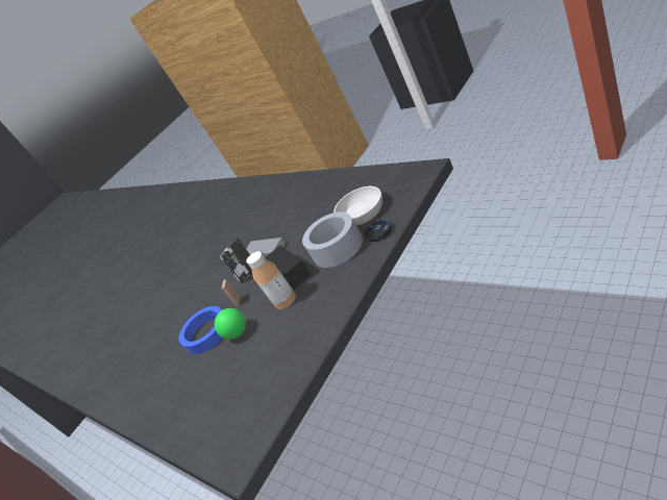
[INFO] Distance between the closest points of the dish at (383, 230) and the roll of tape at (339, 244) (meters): 0.008
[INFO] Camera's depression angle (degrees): 33
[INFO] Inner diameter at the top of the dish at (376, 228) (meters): 0.049
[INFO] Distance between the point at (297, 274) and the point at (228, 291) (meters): 0.144
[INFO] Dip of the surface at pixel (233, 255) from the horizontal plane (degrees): 90
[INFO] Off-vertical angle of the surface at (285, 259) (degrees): 90
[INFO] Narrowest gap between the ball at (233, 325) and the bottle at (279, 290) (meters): 0.055
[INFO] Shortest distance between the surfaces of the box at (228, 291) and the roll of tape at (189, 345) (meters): 0.026
